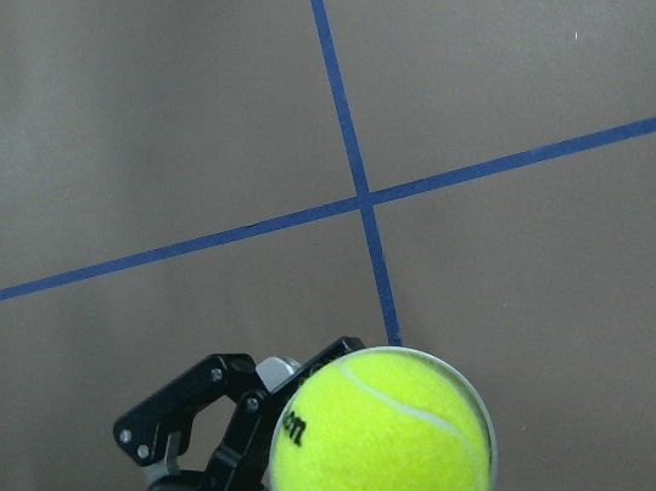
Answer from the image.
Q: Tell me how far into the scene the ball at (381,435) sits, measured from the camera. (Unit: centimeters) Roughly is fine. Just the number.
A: 16
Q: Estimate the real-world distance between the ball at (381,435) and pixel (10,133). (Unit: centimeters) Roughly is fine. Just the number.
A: 52
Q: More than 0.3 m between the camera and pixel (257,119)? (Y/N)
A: Y
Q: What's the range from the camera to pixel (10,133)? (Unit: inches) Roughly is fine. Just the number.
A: 21
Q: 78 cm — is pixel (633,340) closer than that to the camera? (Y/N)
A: Y
